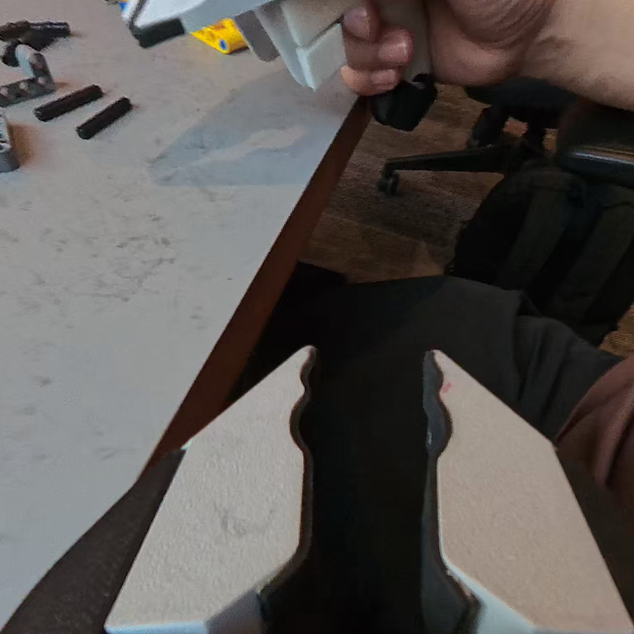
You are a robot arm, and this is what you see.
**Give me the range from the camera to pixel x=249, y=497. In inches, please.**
about 3.2 inches

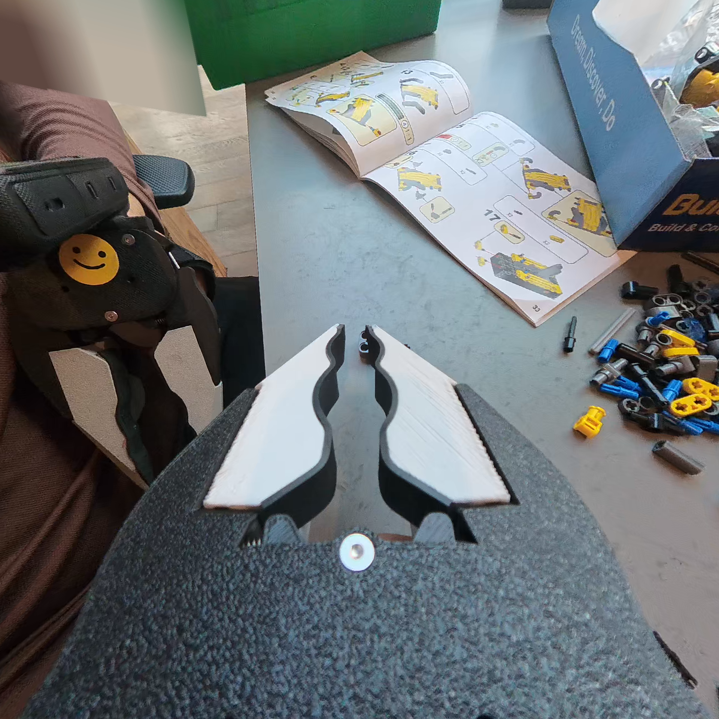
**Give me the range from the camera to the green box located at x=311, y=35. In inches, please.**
about 12.6 inches

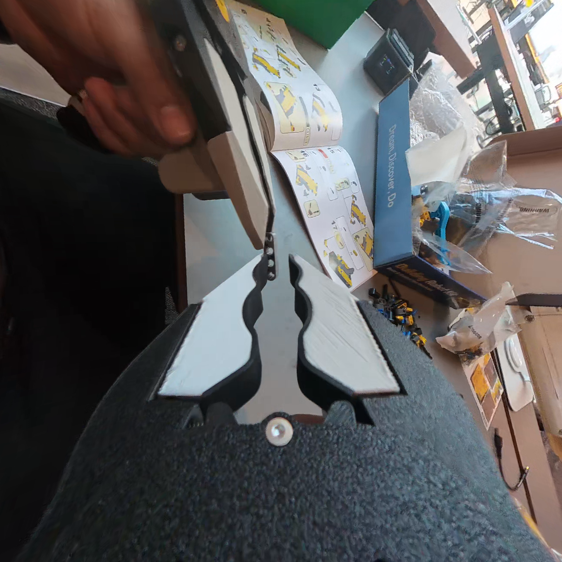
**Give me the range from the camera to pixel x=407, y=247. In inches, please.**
about 11.0 inches

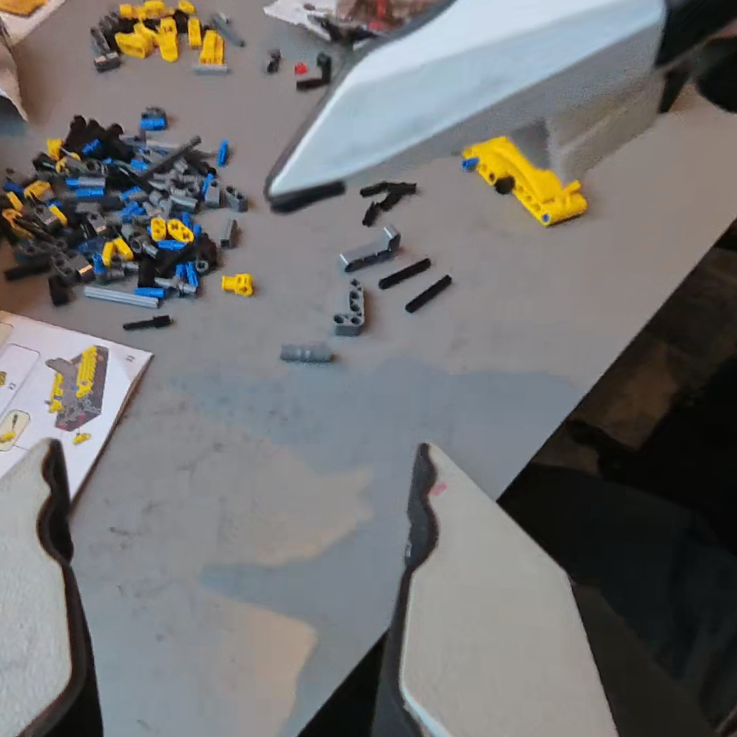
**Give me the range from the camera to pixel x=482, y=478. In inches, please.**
about 10.4 inches

